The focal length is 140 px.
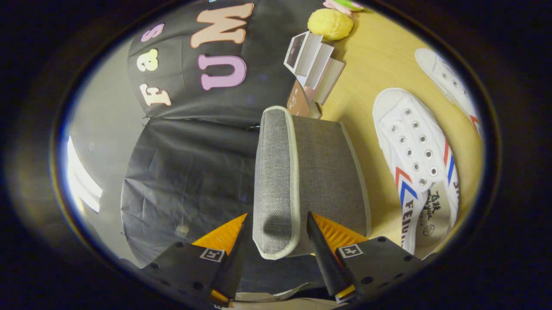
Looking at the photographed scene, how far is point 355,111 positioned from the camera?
0.830ft

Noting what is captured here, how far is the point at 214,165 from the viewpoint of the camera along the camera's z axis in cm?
91.5

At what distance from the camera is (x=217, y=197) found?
0.825 meters

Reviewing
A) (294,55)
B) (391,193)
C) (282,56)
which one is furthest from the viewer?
(282,56)

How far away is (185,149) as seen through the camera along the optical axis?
93.2 cm

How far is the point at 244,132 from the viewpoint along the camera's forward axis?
1.039m

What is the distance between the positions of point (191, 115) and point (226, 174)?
717 millimetres

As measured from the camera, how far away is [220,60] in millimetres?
580

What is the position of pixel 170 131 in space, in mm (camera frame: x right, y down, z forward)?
(-990, -308, 978)

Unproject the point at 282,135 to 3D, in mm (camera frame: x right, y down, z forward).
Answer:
(5, -37, 184)

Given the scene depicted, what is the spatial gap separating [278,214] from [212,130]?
1073mm

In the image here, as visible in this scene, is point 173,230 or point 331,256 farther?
point 173,230

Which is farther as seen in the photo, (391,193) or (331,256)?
(391,193)

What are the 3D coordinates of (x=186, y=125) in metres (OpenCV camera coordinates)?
(-0.808, -0.355, 1.001)

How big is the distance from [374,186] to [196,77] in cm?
112.0

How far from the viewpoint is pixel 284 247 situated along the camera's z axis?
11.7 cm

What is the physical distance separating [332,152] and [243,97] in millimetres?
883

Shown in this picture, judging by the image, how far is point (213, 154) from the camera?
37.37 inches

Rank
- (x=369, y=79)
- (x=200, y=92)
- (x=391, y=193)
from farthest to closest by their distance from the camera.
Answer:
(x=200, y=92)
(x=369, y=79)
(x=391, y=193)

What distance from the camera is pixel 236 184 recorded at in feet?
2.894

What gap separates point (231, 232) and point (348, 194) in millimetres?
177

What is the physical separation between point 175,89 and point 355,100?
119.6 cm

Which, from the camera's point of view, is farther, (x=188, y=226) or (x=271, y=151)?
(x=188, y=226)
